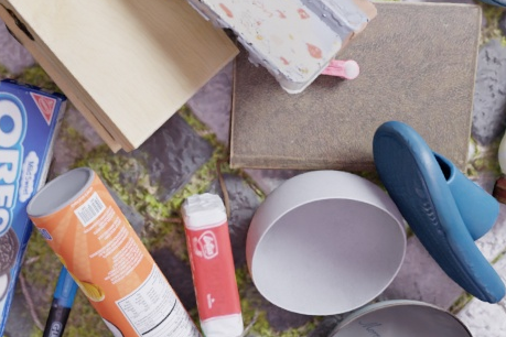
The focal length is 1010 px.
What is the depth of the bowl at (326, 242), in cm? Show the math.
Edge pixels: (245, 244), (406, 244)
Actual span ≈ 13.7 cm
Span in the image = 406 − 245 = 161 px
Distance from the camera = focal length × actual span / span in the image = 1010 × 13.7 / 161 = 85.9 cm
